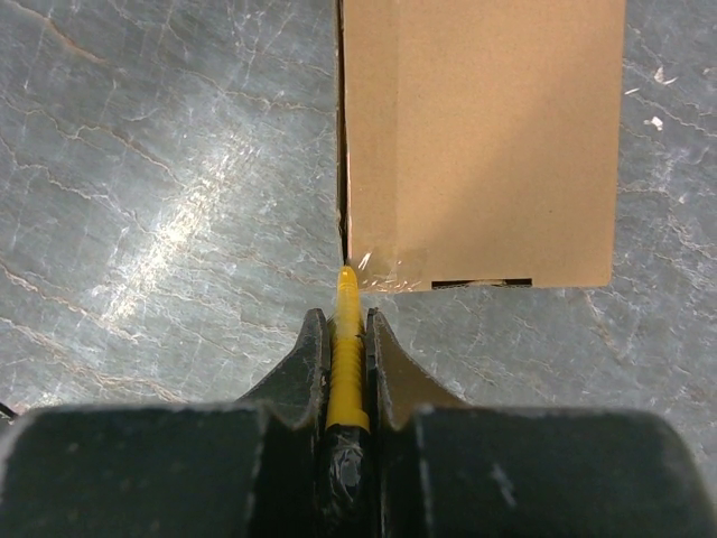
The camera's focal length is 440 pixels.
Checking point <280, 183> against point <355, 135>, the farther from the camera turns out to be point <280, 183>.
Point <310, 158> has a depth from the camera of 233 mm.
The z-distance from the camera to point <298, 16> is 223 mm.
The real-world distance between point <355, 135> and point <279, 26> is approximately 81 mm.
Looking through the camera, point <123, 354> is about 240 mm away.
